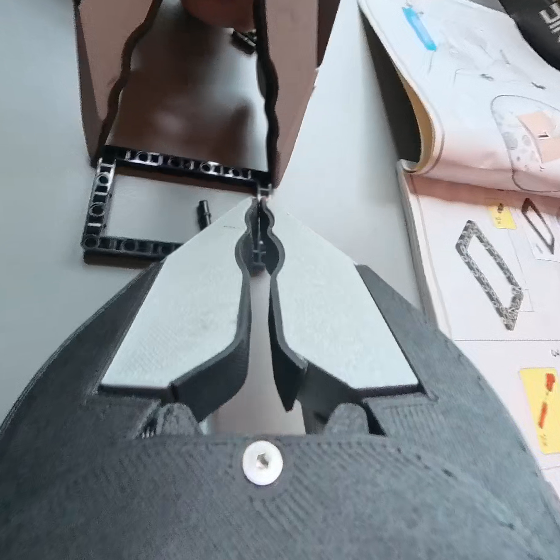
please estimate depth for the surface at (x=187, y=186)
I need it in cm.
approximately 17.1cm
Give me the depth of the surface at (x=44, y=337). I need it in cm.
approximately 13.4cm
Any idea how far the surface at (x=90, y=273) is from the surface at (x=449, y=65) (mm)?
approximately 290mm
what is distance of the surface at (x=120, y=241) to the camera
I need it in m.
approximately 0.148m
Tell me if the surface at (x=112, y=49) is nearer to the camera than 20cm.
yep
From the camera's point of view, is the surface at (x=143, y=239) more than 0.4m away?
nope
